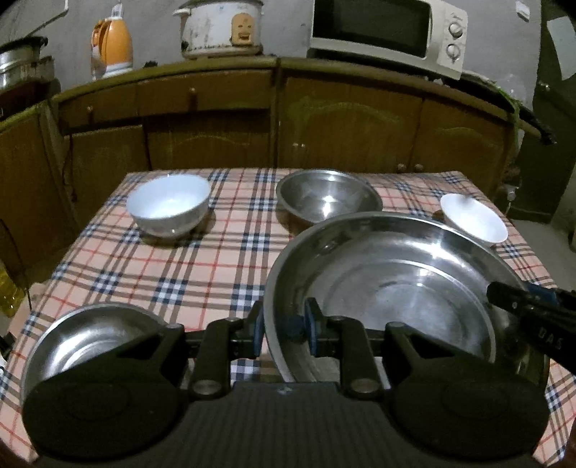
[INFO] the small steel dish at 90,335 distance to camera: 23 cm
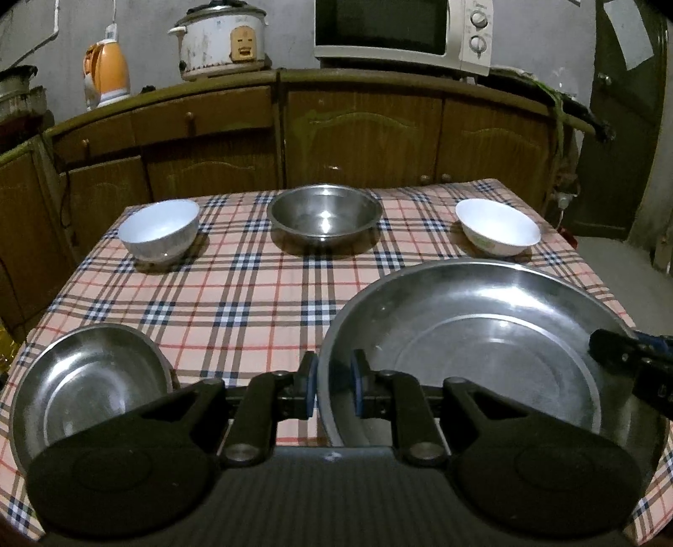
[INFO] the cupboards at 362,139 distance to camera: 68 cm
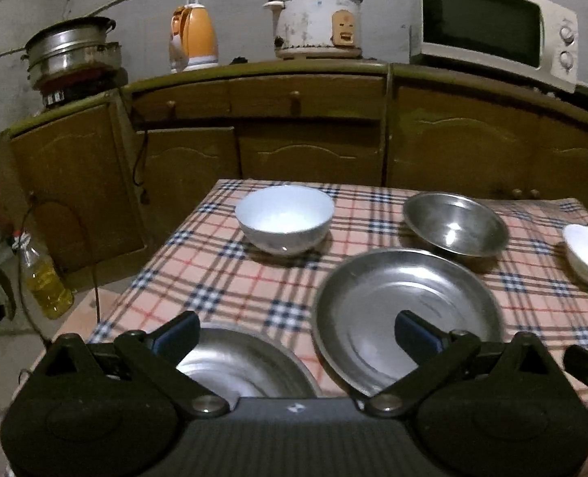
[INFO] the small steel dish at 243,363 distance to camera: 27 cm
